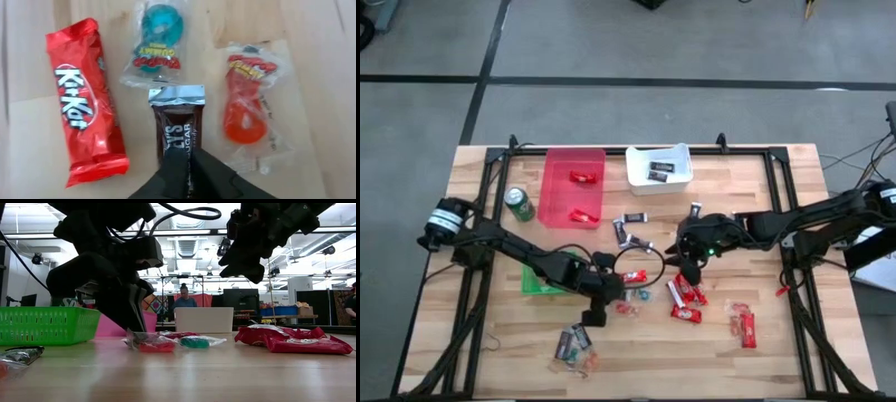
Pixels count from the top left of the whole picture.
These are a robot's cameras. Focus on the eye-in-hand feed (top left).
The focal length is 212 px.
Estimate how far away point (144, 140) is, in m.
0.121
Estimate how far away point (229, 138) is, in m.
0.117
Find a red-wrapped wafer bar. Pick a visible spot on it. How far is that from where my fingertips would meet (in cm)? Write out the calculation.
Where the fingertips would meet: pixel (190, 156), depth ~ 11.0 cm
Red-wrapped wafer bar: pixel (86, 98), depth ~ 11.1 cm
Forward = object depth - fingertip depth = 11.1 - 11.0 = 0.1 cm
Right of the fingertips ~ -5.4 cm
Down from the fingertips ~ -3.0 cm
Straight-line distance = sqrt(forward**2 + right**2 + down**2) = sqrt(0.1**2 + (-5.4)**2 + (-3.0)**2) = 6.2 cm
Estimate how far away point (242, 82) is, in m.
0.112
